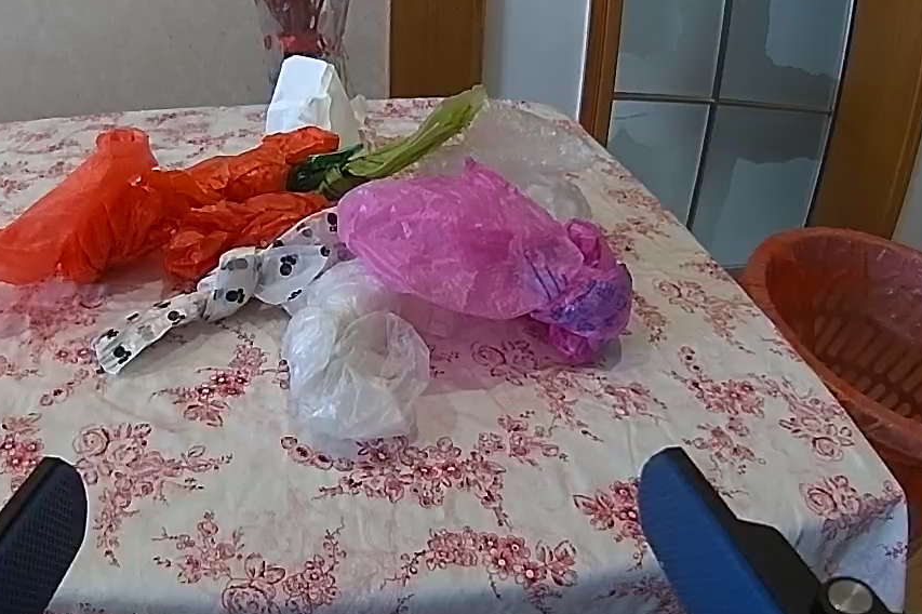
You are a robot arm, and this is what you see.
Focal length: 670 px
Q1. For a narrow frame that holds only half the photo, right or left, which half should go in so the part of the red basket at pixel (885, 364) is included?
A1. Right.

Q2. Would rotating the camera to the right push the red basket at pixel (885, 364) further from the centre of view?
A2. No.

